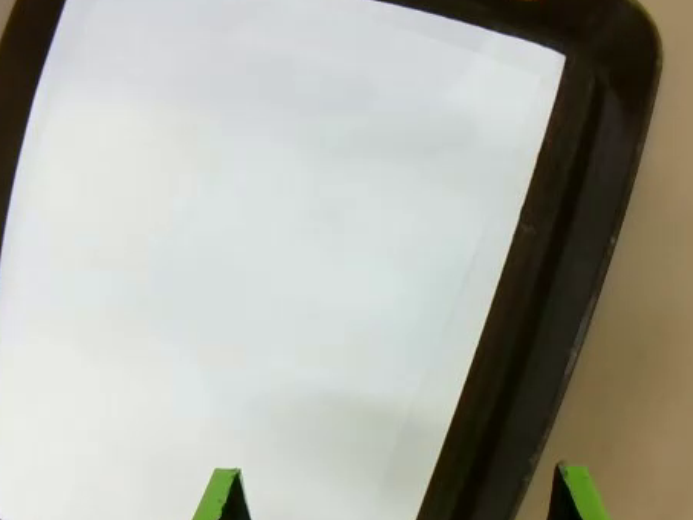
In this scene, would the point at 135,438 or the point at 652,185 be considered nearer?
the point at 652,185

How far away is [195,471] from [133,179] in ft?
0.427

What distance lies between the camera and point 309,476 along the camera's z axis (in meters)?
0.217

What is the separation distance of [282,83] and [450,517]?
7.52 inches

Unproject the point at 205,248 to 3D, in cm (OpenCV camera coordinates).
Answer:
(-5.8, -0.5, 22.3)

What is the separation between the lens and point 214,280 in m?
0.222

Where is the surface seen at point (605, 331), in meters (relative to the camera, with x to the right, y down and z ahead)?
(0.102, 0.027, 0.201)

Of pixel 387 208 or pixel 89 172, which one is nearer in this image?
pixel 387 208

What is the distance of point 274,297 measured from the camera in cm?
21.8

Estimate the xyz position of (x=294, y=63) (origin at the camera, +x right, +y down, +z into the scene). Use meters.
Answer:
(-0.022, -0.080, 0.215)

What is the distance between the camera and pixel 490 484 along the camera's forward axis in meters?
0.200

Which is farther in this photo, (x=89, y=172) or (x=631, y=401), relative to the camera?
(x=89, y=172)

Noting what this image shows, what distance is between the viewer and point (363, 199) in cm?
21.1

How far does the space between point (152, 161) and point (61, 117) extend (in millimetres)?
60

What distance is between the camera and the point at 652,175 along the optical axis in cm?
19.7

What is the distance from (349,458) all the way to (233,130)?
141mm

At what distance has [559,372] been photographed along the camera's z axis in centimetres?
18.3

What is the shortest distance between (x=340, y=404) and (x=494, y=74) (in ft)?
0.472

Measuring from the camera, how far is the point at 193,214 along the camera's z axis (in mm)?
223

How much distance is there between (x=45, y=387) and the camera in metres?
0.241

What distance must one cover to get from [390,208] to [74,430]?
18.3 centimetres
